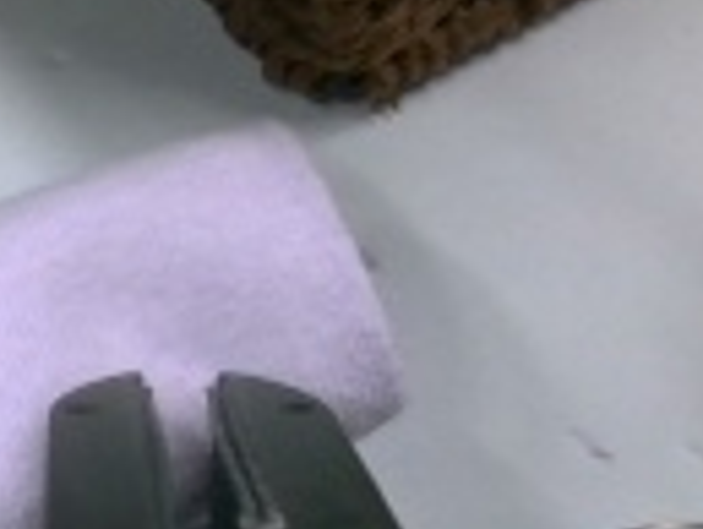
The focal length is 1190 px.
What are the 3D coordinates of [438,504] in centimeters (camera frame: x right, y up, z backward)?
(0.9, -2.6, -13.1)

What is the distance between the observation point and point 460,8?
0.158 m

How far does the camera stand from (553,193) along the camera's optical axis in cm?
15.7

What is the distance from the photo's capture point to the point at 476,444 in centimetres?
13.6

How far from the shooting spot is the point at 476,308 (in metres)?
0.146

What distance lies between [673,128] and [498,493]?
56mm

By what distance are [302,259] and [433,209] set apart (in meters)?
0.060

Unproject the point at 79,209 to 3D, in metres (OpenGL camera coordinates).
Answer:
(-0.022, 0.005, -0.096)

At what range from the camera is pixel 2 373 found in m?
0.089

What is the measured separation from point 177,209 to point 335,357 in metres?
0.017

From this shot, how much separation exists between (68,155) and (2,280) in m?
0.069

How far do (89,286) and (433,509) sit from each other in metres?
0.054

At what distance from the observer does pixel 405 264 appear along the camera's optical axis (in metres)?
0.149

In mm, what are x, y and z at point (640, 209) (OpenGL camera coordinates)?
(33, 6, -156)

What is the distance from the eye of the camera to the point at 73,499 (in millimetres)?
75

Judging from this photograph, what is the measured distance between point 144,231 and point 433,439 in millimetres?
53

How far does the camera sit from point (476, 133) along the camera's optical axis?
0.531 feet

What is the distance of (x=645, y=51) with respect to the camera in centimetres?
17.0
